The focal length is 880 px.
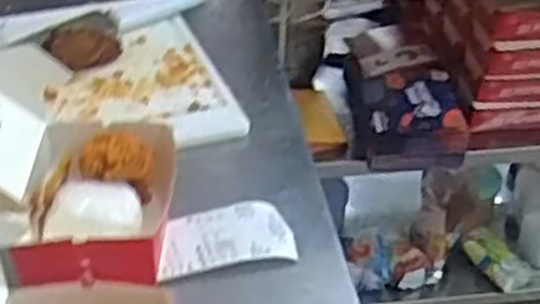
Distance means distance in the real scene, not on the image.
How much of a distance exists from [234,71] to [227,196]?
20.3 cm

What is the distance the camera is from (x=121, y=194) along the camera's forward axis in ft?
2.578

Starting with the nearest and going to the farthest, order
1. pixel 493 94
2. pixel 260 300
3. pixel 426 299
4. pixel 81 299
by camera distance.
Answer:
pixel 81 299 → pixel 260 300 → pixel 493 94 → pixel 426 299

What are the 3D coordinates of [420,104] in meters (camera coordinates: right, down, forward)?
(0.255, -0.080, 1.499)

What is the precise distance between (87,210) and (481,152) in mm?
1003

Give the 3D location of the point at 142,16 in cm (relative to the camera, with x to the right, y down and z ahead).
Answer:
(-16.3, -17.2, 111.4)

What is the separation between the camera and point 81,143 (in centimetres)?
85.3

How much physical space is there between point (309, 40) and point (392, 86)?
0.591 ft

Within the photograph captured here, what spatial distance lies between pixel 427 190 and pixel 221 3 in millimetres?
784

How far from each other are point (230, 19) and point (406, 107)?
438 mm

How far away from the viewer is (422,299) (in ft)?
5.882

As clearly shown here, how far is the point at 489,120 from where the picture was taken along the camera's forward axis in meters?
1.582

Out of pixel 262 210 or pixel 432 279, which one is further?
pixel 432 279

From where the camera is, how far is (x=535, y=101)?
5.173ft

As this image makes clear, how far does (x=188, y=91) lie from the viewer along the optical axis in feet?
3.261

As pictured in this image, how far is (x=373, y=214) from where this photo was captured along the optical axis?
222.4cm

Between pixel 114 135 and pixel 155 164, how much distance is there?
0.154ft

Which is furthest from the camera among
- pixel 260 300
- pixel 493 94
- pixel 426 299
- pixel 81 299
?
pixel 426 299

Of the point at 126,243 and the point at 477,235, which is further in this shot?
the point at 477,235

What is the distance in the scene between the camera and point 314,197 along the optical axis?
858mm

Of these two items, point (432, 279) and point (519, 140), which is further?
point (432, 279)

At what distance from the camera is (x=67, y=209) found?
2.504ft

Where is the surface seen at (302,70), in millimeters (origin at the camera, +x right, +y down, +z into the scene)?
(60, -152, 1636)
